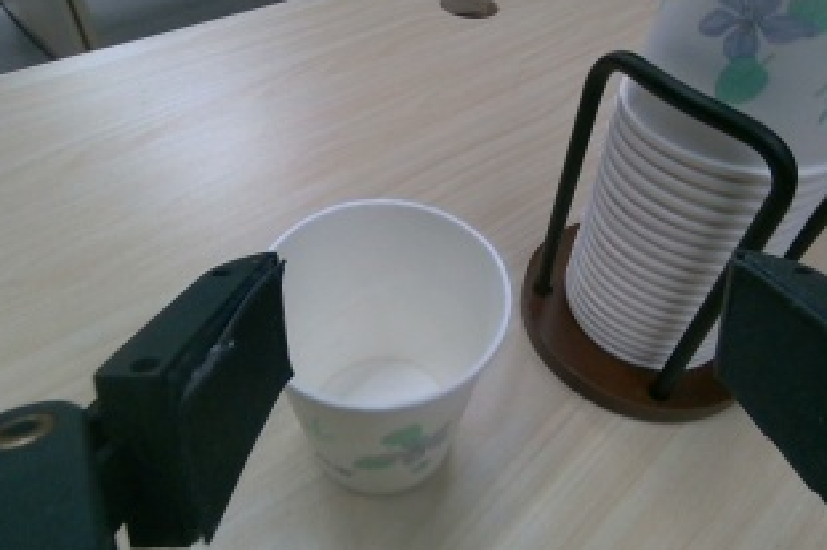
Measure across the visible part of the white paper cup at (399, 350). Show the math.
Actual size ≈ 9.4 cm
Endpoints: (383, 201), (414, 484)
Apparent size = sqrt((414 - 383)^2 + (484 - 201)^2) = 285 px
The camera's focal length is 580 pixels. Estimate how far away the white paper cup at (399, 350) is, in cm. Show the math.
Distance from the camera = focal length * actual size / apparent size = 580 * 9.4 / 285 = 19.1 cm
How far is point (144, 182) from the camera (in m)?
0.298
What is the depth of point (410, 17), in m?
0.459
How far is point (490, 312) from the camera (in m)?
0.172
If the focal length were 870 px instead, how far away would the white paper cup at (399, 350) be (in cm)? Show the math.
Distance from the camera = focal length * actual size / apparent size = 870 * 9.4 / 285 = 28.7 cm
